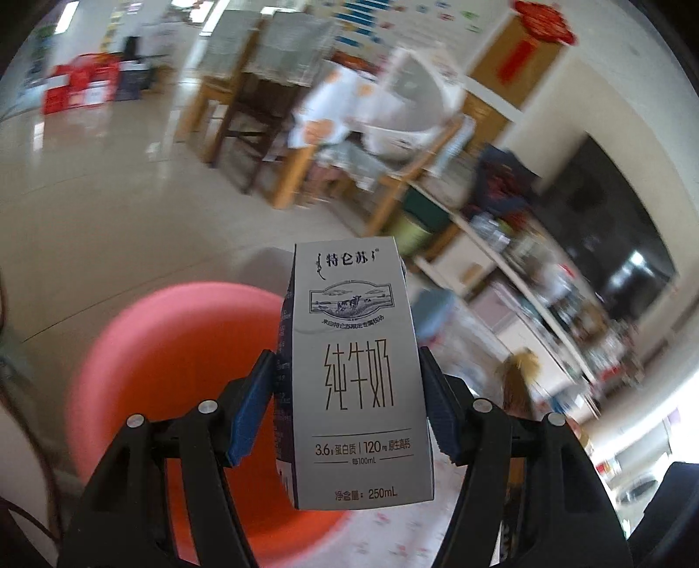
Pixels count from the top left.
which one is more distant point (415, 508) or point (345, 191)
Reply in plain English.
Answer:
The more distant is point (345, 191).
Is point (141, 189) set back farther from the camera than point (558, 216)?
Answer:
No
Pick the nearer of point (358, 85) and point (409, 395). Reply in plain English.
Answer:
Point (409, 395) is in front.
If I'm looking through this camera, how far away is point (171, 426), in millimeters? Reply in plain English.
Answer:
63 mm, roughly.
